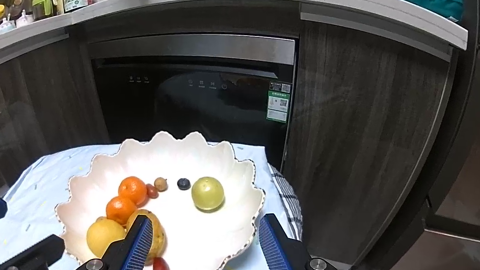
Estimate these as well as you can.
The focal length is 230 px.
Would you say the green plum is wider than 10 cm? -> Nope
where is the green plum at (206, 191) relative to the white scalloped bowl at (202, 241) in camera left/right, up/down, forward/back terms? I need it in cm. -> 0.6 cm to the right, then 6.5 cm up, then 2.3 cm forward
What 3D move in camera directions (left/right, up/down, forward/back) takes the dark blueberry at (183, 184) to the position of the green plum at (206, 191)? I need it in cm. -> 3.7 cm to the right, then 0.3 cm down, then 5.5 cm back
